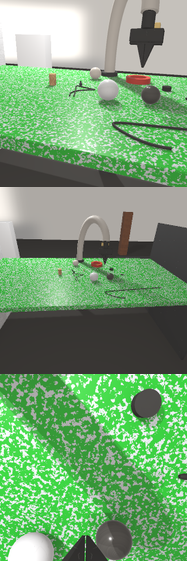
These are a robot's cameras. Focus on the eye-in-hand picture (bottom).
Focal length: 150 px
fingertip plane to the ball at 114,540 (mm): 60
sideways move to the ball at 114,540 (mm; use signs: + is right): 39
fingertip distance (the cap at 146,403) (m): 0.170
